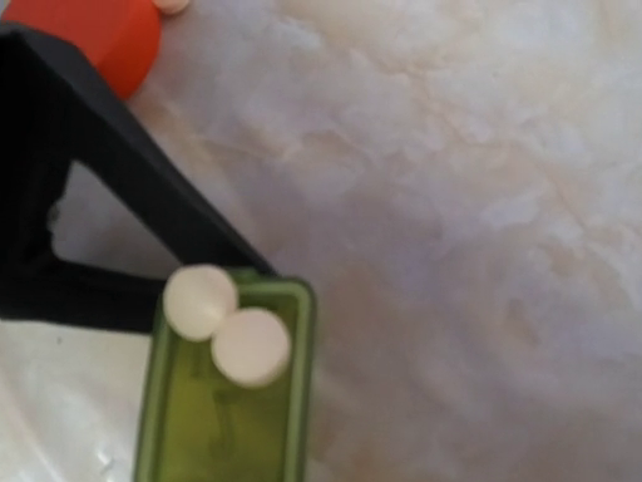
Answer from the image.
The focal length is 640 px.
If this photo were flipped horizontally, left to right, would the lid @ (221, 444) be on the left or right side of the red cap @ (115, 32)?
[a] right [b] left
[b] left
If the photo were a map with north at the top, would the red cap @ (115, 32) be south of the lid @ (221, 444)?
[a] no [b] yes
[a] no
Moving at the same steady speed straight from the camera, which could the gripper reach first, the stray pill @ (199, 300) or the red cap @ (115, 32)?
[a] the stray pill [b] the red cap
[a] the stray pill
If I'm facing the camera, should I look to my left or right of the red cap @ (115, 32) to find the lid @ (221, 444)?
[a] left [b] right
[a] left
Switching sharp focus from the red cap @ (115, 32) to the stray pill @ (199, 300), should the focus distance move nearer or farther?
[a] nearer [b] farther
[a] nearer
Cutting the print down the middle and keeping only the right piece, would you still have most of the stray pill @ (199, 300)?
[a] yes [b] no
[b] no
